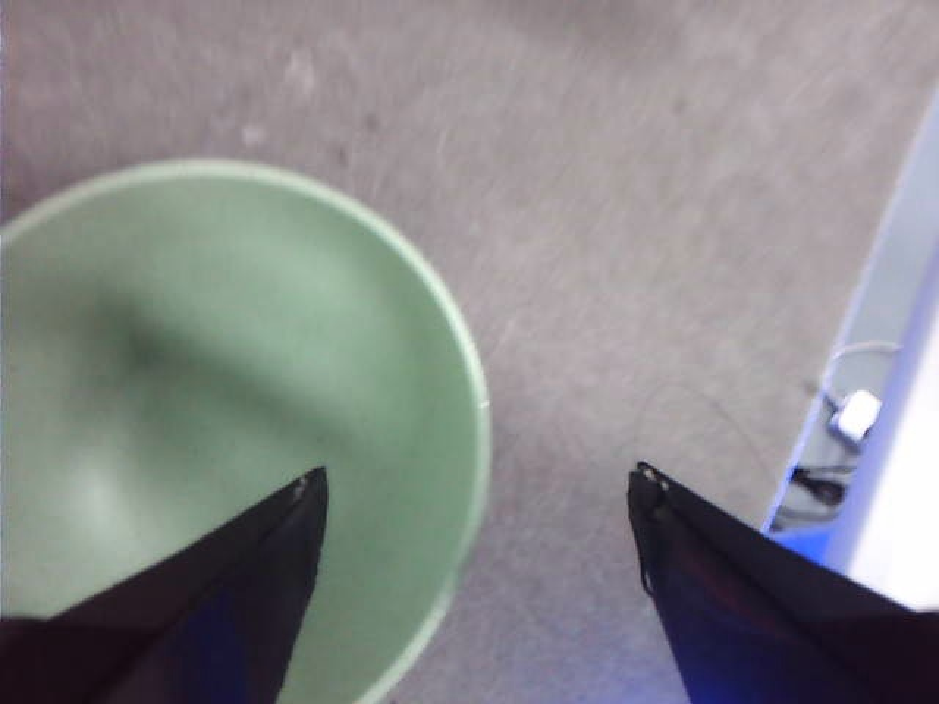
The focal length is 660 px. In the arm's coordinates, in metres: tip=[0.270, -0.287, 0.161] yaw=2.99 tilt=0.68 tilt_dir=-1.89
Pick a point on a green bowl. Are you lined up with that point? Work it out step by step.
Green bowl: pixel (162, 382)
Going straight down, the gripper lands at: (449, 517)
Offset right in the picture ≈ -0.103 m
Offset up in the picture ≈ 0.051 m
Picture right, in the arm's axes = (cos(yaw), sin(yaw)) = (cos(2.99), sin(2.99)) = (-0.989, 0.151)
Picture up, in the arm's axes = (-sin(yaw), cos(yaw)) = (-0.151, -0.989)
Move = offset right × picture right + offset up × picture up = -0.103 × (-0.989, 0.151) + 0.051 × (-0.151, -0.989) = (0.094, -0.066) m
New position = tip + move = (0.270, -0.287) + (0.094, -0.066) = (0.364, -0.353) m
Length of the move = √(0.094² + (-0.066)²) = 0.115 m
Lined up (within 0.02 m)? 0.115 ≥ 0.02, so no
